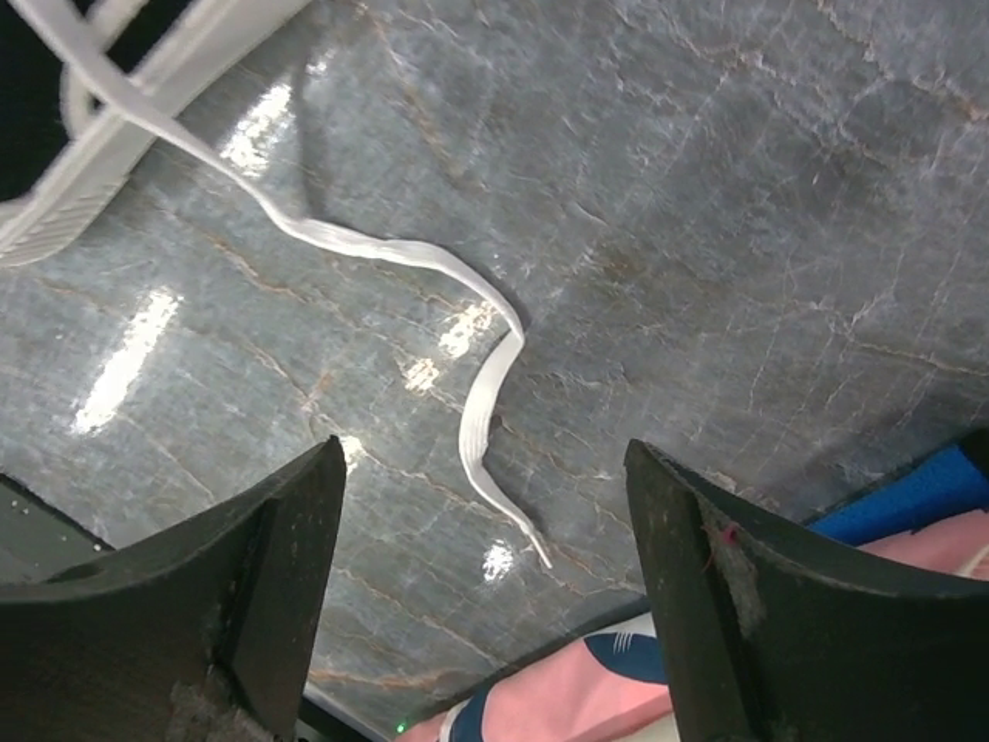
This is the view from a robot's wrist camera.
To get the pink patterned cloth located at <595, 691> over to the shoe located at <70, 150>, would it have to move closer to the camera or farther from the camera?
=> closer
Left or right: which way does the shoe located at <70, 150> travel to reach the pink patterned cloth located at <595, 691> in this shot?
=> right
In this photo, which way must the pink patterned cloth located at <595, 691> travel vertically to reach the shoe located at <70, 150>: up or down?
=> up
